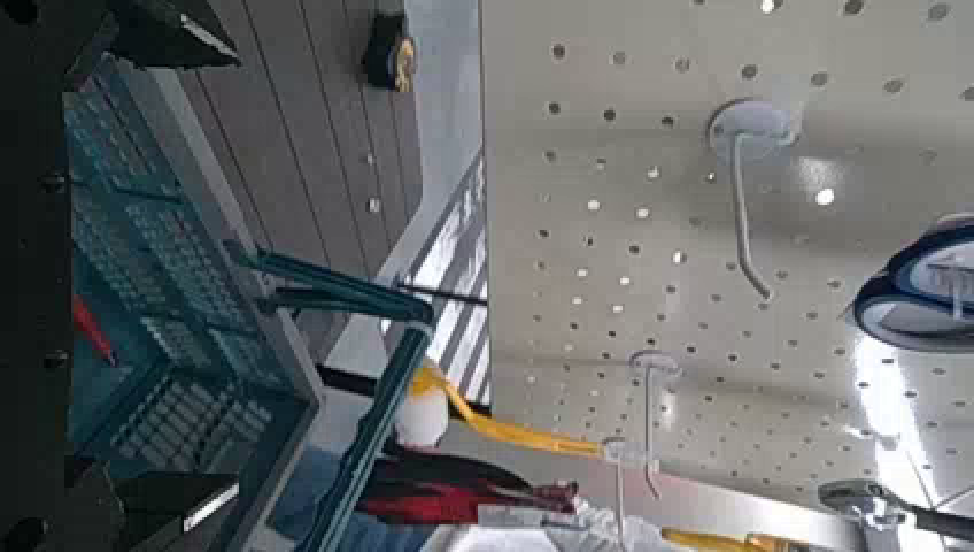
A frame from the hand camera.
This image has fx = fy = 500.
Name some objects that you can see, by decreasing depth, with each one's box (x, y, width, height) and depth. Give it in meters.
1. black and yellow object: [363, 14, 55, 78], 0.663 m
2. red and black item: [356, 444, 221, 80], 0.443 m
3. white metal hook: [629, 350, 53, 149], 0.385 m
4. red plastic object: [71, 294, 46, 72], 0.350 m
5. yellow plastic tool: [409, 359, 195, 101], 0.337 m
6. white pegboard: [482, 0, 492, 508], 0.309 m
7. white metal hook: [708, 99, 89, 202], 0.238 m

